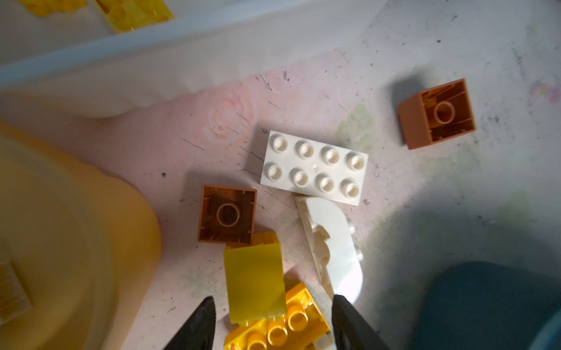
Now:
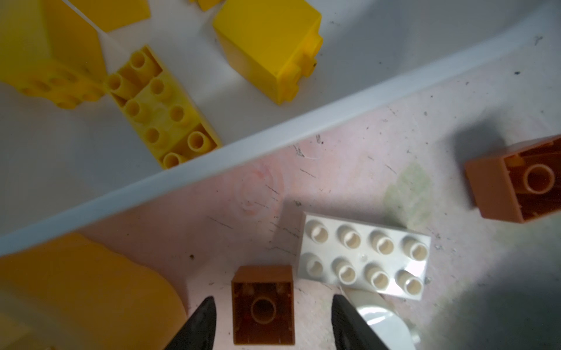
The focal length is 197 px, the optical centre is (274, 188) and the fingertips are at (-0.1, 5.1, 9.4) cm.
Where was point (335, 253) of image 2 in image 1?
[293, 163]
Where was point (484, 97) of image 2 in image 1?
[415, 57]
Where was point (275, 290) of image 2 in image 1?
[240, 197]
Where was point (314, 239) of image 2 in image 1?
[276, 150]
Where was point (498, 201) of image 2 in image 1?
[417, 130]
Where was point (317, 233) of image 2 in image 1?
[279, 146]
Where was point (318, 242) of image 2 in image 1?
[279, 151]
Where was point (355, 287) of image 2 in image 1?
[308, 193]
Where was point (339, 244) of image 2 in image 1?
[296, 155]
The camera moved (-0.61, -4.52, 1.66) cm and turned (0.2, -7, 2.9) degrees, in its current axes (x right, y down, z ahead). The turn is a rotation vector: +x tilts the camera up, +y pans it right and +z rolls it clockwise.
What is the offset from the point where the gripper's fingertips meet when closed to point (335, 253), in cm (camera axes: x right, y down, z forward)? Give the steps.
Match in image 1: (293, 163)
Lens distortion: small
Without the rotation = (293, 163) rotated by (-0.2, 7, -2.9) degrees = (316, 162)
Shift in y = 162 − 253 = -91 px
Pixels from centre = 162 − 188 = -26 px
Depth = (focal length × move down − pixels from centre × move ahead) / shift = (197 × (-4.52) − (-26) × 1.66) / (-91) = (-890.44 − (-43.16)) / (-91) = -847.28 / (-91) = 9.3 cm
Right of the camera ≈ 2.9 cm
Down from the camera ≈ 2.8 cm
Offset = (right, down, depth) − fingertips = (2.9, 2.8, 9.3) − (-0.1, 5.1, 9.4) = (3.0, -2.3, -0.1) cm
Is that point where the fingertips would close? no
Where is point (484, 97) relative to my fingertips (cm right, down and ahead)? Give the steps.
Match in image 1: (415, 57)
Lens distortion: small, but non-square pixels can throw off triangulation
Depth by eye ≈ 11.3 cm
Right of the camera ≈ 12.1 cm
Down from the camera ≈ -4.9 cm
Offset = (right, down, depth) − fingertips = (12.1, -4.9, 11.3) − (-0.1, 5.1, 9.4) = (12.2, -10.0, 1.9) cm
Is that point where the fingertips would close? no
